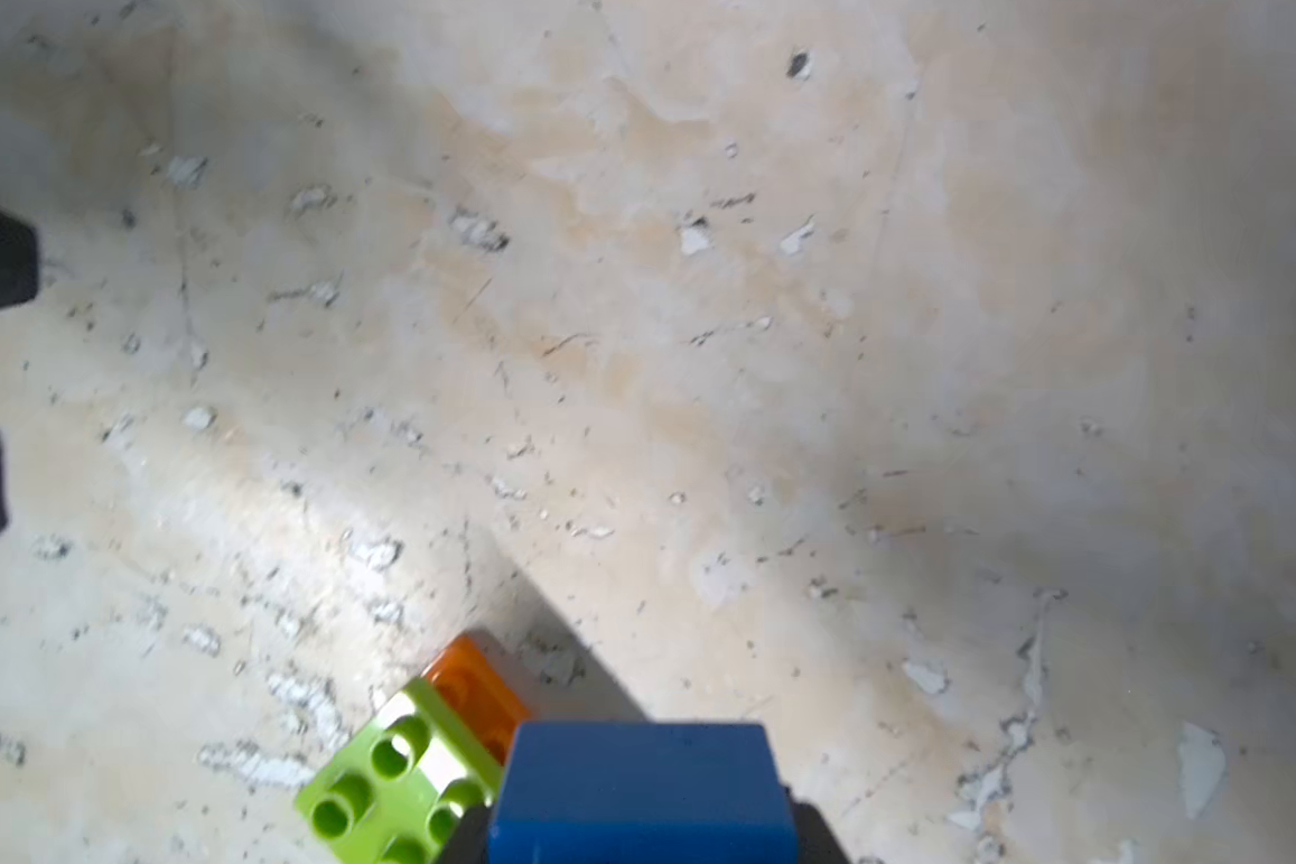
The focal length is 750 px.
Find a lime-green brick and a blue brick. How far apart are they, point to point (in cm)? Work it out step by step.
Lime-green brick: pixel (401, 781), depth ≈ 14.5 cm
Blue brick: pixel (640, 833), depth ≈ 7.3 cm
Offset in the image plane ≈ 5.1 cm
Depth offset = 14.5 - 7.3 = 7.2 cm
Distance = sqrt(offset in the image plane^2 + depth offset^2) = sqrt(5.1^2 + 7.2^2) = 8.8 cm
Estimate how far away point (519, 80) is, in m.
0.183
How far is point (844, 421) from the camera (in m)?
0.176
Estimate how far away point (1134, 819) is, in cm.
17.1
